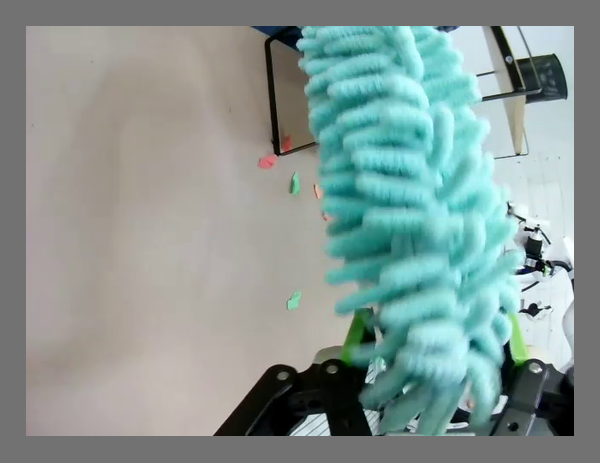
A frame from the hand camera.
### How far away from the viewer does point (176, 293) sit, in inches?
Depth: 13.2 inches.

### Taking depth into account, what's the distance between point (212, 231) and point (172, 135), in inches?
The distance is about 5.3 inches.

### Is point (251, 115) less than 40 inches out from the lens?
Yes

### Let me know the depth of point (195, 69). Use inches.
I'd estimate 14.1 inches.

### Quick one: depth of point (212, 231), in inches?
Approximately 15.4 inches.

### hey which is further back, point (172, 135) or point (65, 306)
Point (172, 135) sits farther back.

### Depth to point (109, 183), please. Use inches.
10.7 inches, roughly.

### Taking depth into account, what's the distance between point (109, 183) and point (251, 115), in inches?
10.7 inches or so.

